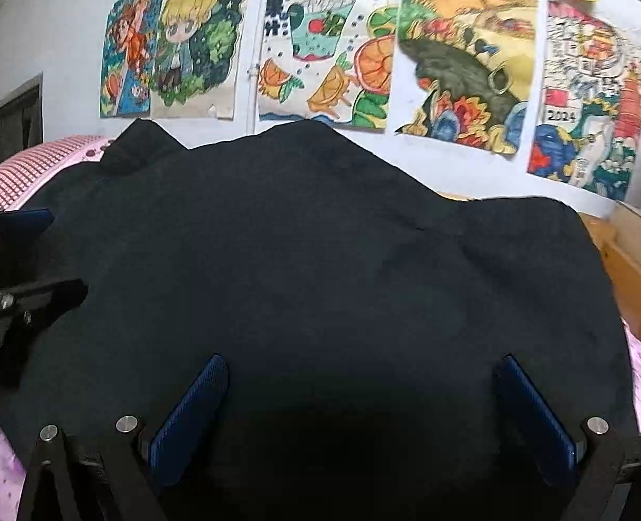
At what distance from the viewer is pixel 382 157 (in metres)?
0.583

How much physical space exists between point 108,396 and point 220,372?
0.058 metres

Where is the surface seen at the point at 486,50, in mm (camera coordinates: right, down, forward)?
(281, -377, 432)

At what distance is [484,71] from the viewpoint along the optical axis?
0.454m

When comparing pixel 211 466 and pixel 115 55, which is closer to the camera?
pixel 211 466

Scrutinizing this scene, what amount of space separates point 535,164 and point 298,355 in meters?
0.599

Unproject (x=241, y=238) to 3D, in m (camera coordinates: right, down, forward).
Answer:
(-0.038, -0.011, 0.154)

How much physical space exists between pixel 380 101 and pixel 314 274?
1.673 feet

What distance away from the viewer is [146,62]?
0.618 metres

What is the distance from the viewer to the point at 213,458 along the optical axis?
0.090 m

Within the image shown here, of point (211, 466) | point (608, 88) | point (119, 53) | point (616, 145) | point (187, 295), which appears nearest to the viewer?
point (211, 466)

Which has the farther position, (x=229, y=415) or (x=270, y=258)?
(x=270, y=258)

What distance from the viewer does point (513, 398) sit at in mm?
89

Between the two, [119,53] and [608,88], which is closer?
[608,88]

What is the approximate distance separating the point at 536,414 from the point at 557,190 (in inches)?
24.08

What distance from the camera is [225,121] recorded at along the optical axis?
2.098 ft

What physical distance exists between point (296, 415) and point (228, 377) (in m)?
0.028

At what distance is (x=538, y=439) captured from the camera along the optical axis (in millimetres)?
67

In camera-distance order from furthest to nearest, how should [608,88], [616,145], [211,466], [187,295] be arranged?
[616,145], [608,88], [187,295], [211,466]

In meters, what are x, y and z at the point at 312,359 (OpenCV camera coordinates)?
(-0.003, 0.036, 0.115)

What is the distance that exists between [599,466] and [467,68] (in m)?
0.605

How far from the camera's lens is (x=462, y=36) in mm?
435

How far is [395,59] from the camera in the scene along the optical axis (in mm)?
496
